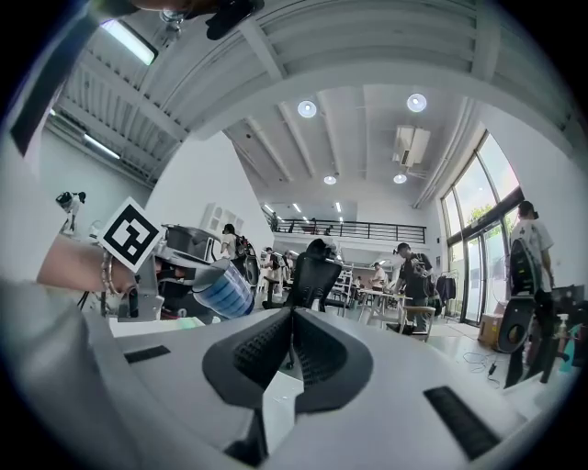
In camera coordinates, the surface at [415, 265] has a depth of 1.546 meters.
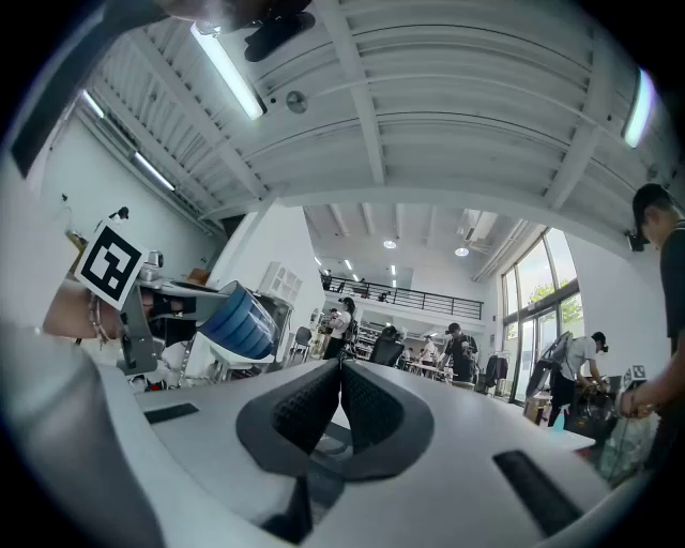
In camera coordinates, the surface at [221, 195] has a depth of 2.741 meters.
